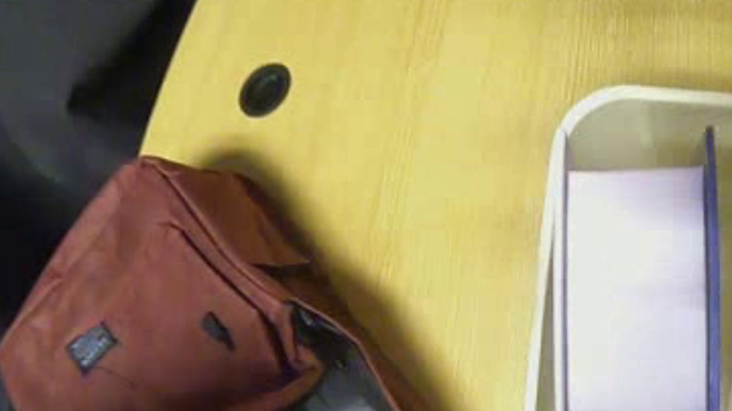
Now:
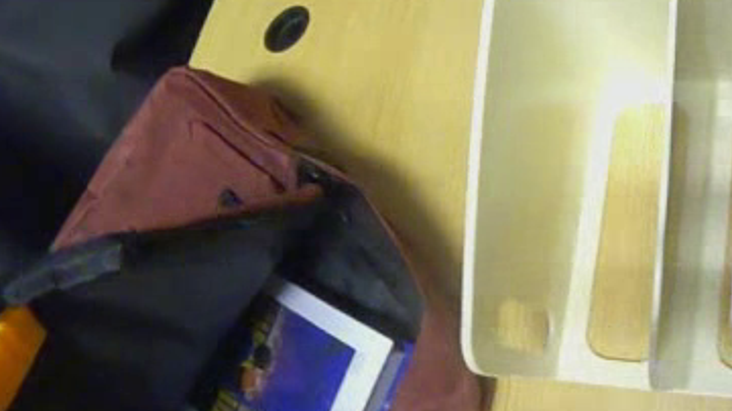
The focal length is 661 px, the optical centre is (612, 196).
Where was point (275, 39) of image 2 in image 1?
[251, 100]
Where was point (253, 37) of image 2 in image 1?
[226, 93]
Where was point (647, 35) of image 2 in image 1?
hidden
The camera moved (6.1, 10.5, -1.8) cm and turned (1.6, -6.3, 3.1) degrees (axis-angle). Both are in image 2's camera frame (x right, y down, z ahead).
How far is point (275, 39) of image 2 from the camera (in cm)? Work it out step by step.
Match in image 1: (251, 100)
Lens distortion: too large to triangulate
Estimated depth ~ 55.4 cm
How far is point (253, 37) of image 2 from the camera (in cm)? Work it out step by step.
Match in image 1: (226, 93)
Lens distortion: too large to triangulate
Estimated depth ~ 56.4 cm
